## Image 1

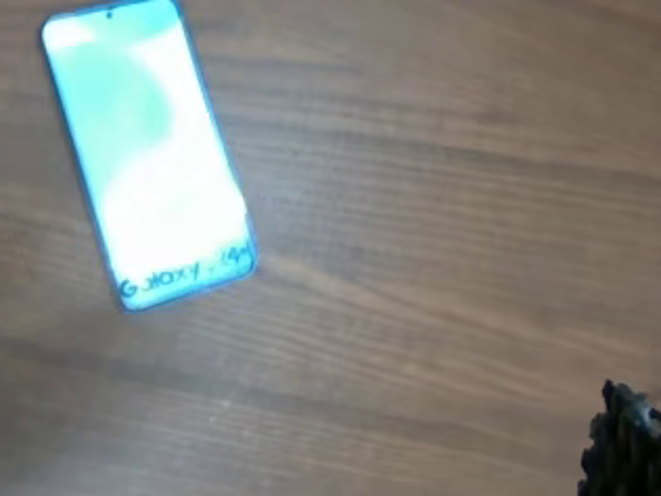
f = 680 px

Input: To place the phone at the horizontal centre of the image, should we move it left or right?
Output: right
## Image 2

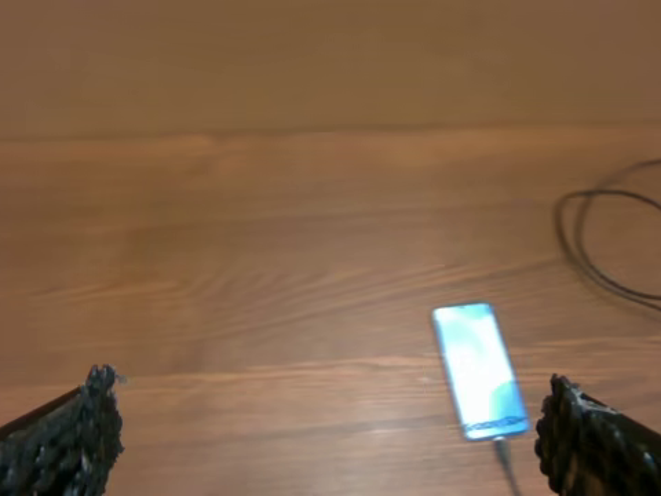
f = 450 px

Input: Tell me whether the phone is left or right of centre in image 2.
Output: right
